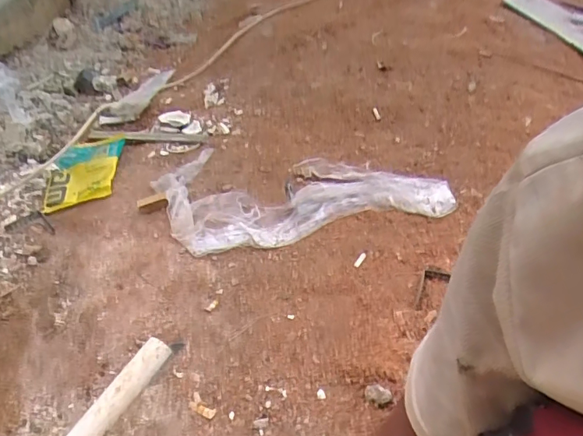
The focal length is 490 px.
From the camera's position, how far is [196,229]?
3.005 ft

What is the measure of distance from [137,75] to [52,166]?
1.477 ft

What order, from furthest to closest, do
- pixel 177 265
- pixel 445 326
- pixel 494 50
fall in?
pixel 494 50 > pixel 177 265 > pixel 445 326

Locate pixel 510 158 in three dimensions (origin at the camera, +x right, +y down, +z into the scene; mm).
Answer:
(445, -121, 993)

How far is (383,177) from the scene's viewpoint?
37.88 inches

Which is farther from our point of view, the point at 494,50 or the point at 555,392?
the point at 494,50

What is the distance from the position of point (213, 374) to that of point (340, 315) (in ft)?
0.72

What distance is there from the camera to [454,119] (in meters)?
1.11

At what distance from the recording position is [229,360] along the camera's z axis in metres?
0.75

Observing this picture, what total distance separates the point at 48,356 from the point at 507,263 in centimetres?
76.1

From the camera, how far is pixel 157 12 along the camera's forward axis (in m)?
1.68

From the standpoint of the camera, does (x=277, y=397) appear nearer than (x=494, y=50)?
Yes

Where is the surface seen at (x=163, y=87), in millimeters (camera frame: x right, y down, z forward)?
(-346, -353, 1317)

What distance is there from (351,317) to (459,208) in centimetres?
32.7

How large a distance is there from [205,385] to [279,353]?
0.12 meters

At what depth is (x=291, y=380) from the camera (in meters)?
0.73

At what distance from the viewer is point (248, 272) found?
2.820 feet

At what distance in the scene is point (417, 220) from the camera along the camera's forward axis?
3.039 ft

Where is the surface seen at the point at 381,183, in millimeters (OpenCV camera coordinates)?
(176, -68, 951)

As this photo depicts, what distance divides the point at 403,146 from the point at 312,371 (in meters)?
0.54

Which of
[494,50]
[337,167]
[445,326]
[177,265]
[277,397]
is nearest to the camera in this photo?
[445,326]

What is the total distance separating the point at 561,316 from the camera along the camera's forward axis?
0.719 ft

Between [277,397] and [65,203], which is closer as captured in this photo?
[277,397]
